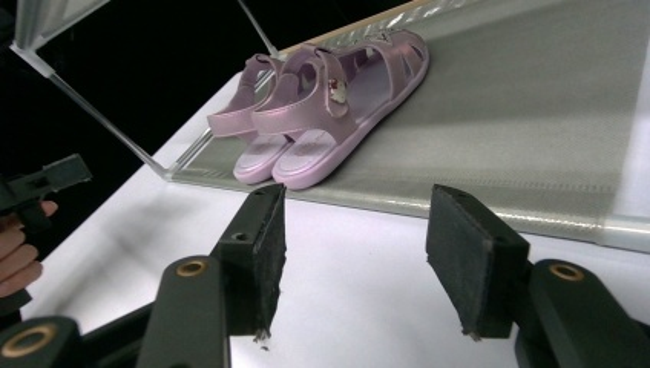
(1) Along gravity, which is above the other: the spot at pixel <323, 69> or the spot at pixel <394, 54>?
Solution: The one that's higher is the spot at pixel <323, 69>.
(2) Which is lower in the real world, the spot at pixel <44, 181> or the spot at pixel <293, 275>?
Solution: Of the spot at pixel <44, 181> and the spot at pixel <293, 275>, the spot at pixel <293, 275> is lower.
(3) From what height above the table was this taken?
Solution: The lens's height over the table is 13.3cm.
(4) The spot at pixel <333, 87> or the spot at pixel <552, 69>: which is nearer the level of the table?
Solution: Of the spot at pixel <333, 87> and the spot at pixel <552, 69>, the spot at pixel <552, 69> is lower.
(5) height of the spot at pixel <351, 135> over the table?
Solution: Measured up from the table, the spot at pixel <351, 135> is at 1.7cm.
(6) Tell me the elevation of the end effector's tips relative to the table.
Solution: To bring its tips level with the table, the hand must descend 6.2cm.
